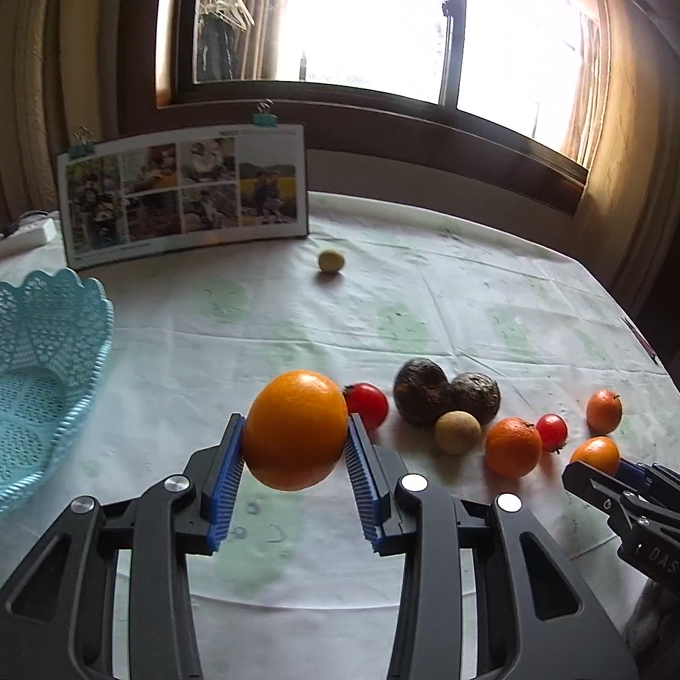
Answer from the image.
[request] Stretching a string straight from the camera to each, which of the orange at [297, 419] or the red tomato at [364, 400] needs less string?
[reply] the orange
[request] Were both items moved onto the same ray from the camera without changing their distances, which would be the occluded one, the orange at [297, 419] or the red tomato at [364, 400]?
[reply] the red tomato
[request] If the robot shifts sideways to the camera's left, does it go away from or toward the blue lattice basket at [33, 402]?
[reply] toward
